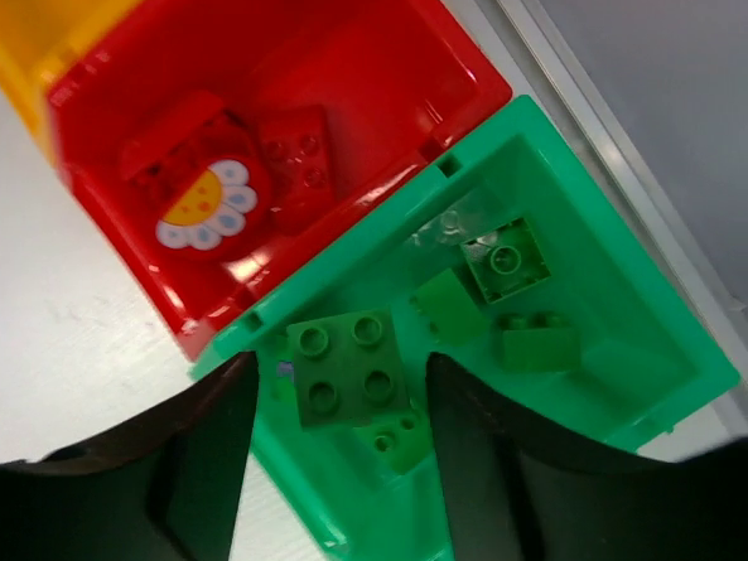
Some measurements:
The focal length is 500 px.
In which direction, right or left, would the green container at (648, 366) travel across the frame if it were brought toward the middle?
[a] right
[b] left
[b] left
If this photo were rotated 180 degrees, which side would the yellow container at (29, 38) be on, right or left?
[a] right
[b] left
[a] right
